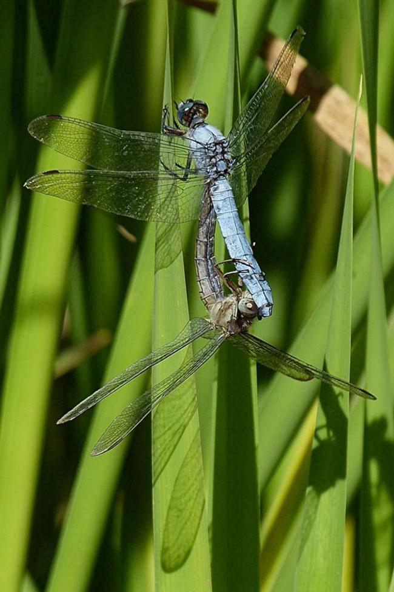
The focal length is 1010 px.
Question: distance from camera to point [212, 94]? Round it.
Answer: Roughly 19 cm.

Question: Can you tell me whether the green grass blade at [186, 456] or the mating dragonfly pair is closer to the camera?
Answer: the green grass blade

Question: distance the mating dragonfly pair at [186, 197] and the green grass blade at [186, 456]
Round it.
Answer: Roughly 6 cm in a straight line.

Question: In this picture, how far from the camera is the dragonfly at [215, 334]? Round it.
Answer: Roughly 19 cm from the viewpoint.

Question: Point [264, 150] nearer to the lens than point [233, 105]?
Answer: nope

Question: What's the depth to point [162, 351]? Round it.
Answer: Close to 18 cm.

Question: Straight-line distance, point [212, 94] to the dragonfly at [215, 334]? Round it.
Answer: Roughly 5 cm.

